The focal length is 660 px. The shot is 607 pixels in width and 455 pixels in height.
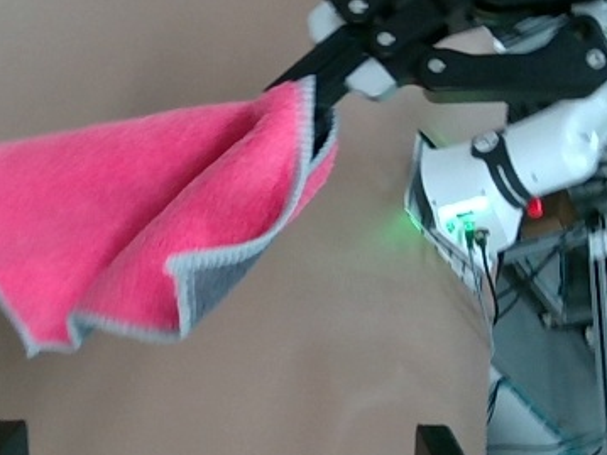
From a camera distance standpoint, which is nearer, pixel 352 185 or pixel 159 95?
pixel 159 95

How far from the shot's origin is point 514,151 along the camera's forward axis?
103.5cm

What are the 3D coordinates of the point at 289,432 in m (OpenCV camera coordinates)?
(-0.015, 0.208, 0.682)

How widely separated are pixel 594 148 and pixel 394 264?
34.9 centimetres

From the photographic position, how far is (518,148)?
1.034 m

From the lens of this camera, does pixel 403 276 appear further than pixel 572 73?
Yes

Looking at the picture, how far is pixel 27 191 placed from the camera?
1.018ft

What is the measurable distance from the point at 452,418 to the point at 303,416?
1.030 ft

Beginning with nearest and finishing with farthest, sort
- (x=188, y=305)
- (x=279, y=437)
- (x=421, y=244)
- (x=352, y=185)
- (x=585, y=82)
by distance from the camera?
1. (x=585, y=82)
2. (x=188, y=305)
3. (x=279, y=437)
4. (x=352, y=185)
5. (x=421, y=244)

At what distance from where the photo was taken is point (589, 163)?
99.8 centimetres

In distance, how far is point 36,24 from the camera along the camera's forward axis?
583 mm

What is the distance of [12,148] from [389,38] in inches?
7.76

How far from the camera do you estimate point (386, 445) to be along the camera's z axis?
0.799 meters

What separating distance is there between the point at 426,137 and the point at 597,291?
3.291ft

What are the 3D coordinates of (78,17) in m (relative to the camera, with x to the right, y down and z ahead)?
(-0.222, -0.207, 0.625)

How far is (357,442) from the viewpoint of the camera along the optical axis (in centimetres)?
75.9

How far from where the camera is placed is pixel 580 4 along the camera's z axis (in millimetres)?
222

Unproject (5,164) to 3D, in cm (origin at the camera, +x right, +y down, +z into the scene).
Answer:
(-14.7, -3.1, 31.4)

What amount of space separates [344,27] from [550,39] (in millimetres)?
72

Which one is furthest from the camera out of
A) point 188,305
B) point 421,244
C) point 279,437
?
point 421,244

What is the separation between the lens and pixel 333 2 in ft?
0.786

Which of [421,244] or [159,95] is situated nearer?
[159,95]

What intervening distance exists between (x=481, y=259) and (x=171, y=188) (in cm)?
93.6
